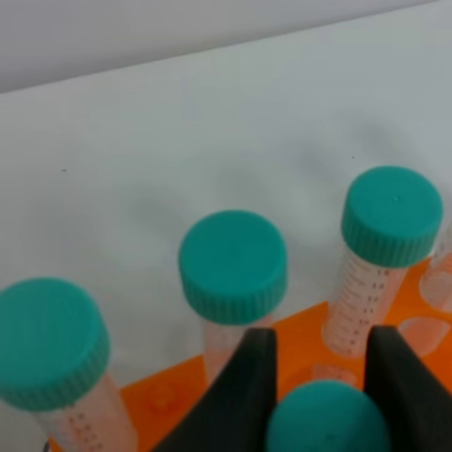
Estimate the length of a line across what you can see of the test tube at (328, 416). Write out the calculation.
Physical span ≈ 1.9 cm
Endpoints: (271, 416), (381, 416)
Span in the image = 381 − 271 = 110 px
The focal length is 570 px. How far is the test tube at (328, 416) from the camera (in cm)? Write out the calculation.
Distance = focal length × physical span / span in the image = 570 × 1.9 / 110 = 9.8 cm
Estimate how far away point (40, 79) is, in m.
0.307
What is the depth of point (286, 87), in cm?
32.2
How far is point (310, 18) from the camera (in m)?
0.358
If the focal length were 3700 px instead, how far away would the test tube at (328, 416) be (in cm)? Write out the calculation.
Distance = focal length × physical span / span in the image = 3700 × 1.9 / 110 = 63.9 cm
